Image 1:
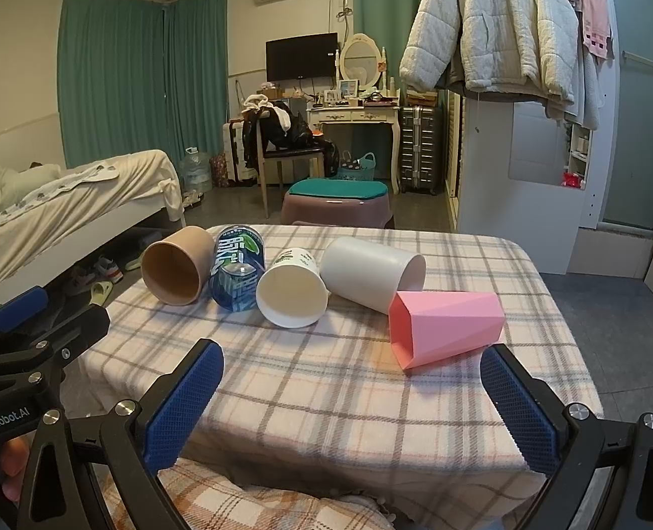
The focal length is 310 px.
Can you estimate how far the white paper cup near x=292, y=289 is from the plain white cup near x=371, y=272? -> The segment joining the plain white cup near x=371, y=272 and the white paper cup near x=292, y=289 has a length of 0.079 m.
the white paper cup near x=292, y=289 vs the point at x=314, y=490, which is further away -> Of the two, the white paper cup near x=292, y=289 and the point at x=314, y=490, the farther is the white paper cup near x=292, y=289.
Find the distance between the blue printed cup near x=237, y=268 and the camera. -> The picture puts the blue printed cup near x=237, y=268 at a depth of 0.322 m.
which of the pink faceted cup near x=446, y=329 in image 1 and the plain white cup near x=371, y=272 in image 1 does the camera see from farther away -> Seen from the camera, of the pink faceted cup near x=446, y=329 in image 1 and the plain white cup near x=371, y=272 in image 1 the further one is the plain white cup.
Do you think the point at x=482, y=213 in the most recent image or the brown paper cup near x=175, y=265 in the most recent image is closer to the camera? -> The point at x=482, y=213 in the most recent image and the brown paper cup near x=175, y=265 in the most recent image differ in depth, and the closer of them is the brown paper cup near x=175, y=265 in the most recent image.
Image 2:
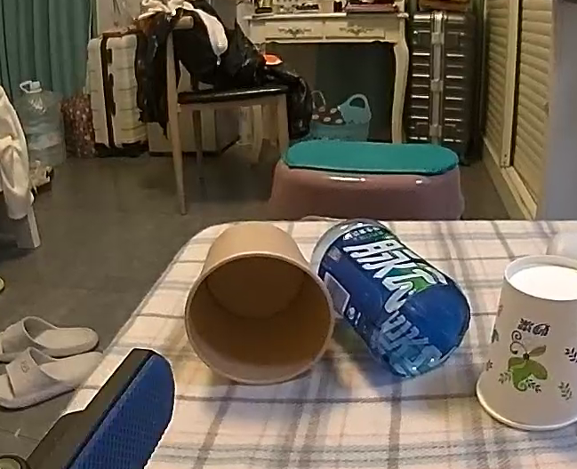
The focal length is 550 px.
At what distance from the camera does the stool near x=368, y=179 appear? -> The stool near x=368, y=179 appears at a camera distance of 0.861 m.
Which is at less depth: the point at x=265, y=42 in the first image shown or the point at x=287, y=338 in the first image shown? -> In the depth comparison of the point at x=265, y=42 in the first image shown and the point at x=287, y=338 in the first image shown, the closer one is the point at x=287, y=338 in the first image shown.
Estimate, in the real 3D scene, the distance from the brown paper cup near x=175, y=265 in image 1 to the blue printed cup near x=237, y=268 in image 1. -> From the brown paper cup near x=175, y=265 in image 1 to the blue printed cup near x=237, y=268 in image 1 it is 0.157 m.
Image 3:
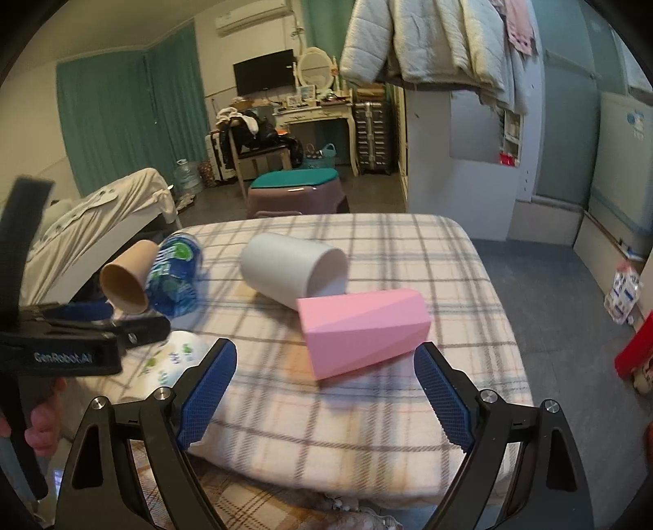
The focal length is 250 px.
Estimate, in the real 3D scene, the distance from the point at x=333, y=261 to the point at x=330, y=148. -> The vector from the point at x=333, y=261 to the point at x=330, y=148 has a length of 2.019 m.
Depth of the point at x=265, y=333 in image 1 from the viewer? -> As far as I can tell, the point at x=265, y=333 in image 1 is 0.315 m from the camera.
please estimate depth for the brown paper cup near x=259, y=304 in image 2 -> Seen from the camera, the brown paper cup near x=259, y=304 in image 2 lies at a depth of 0.394 m.
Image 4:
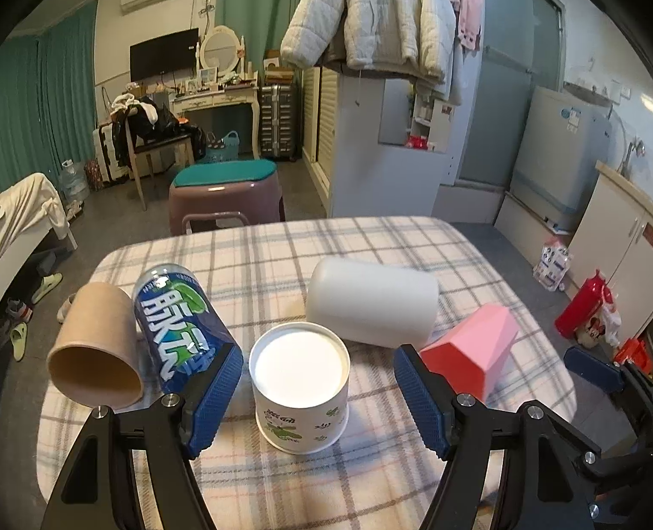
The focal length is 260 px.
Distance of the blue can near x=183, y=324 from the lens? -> Measured from the camera, the blue can near x=183, y=324 is 0.156 m away.
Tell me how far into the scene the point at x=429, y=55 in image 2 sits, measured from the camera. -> Along the camera's viewing axis, the point at x=429, y=55 in image 2 is 2.259 m out.
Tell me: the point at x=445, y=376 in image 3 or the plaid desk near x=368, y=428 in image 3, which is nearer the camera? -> Of the point at x=445, y=376 in image 3 and the plaid desk near x=368, y=428 in image 3, the one in front from the camera's view is the point at x=445, y=376 in image 3.
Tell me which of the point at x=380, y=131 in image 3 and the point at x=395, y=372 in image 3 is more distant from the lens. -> In terms of distance to the camera, between the point at x=380, y=131 in image 3 and the point at x=395, y=372 in image 3 the larger belongs to the point at x=380, y=131 in image 3.
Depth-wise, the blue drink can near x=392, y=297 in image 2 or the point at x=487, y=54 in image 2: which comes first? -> For the blue drink can near x=392, y=297 in image 2 versus the point at x=487, y=54 in image 2, closer to the camera is the blue drink can near x=392, y=297 in image 2.
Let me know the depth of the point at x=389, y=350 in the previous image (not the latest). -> From where the picture was taken, the point at x=389, y=350 in the previous image (not the latest) is about 0.177 m away.
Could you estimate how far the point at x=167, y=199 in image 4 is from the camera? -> The depth of the point at x=167, y=199 in image 4 is 1.576 m.
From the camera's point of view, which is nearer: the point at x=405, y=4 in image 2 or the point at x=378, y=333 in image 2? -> The nearer to the camera, of the point at x=405, y=4 in image 2 and the point at x=378, y=333 in image 2, is the point at x=378, y=333 in image 2.
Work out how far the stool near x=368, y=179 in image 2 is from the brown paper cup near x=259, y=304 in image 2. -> The Euclidean distance from the stool near x=368, y=179 in image 2 to the brown paper cup near x=259, y=304 in image 2 measures 0.508 m.
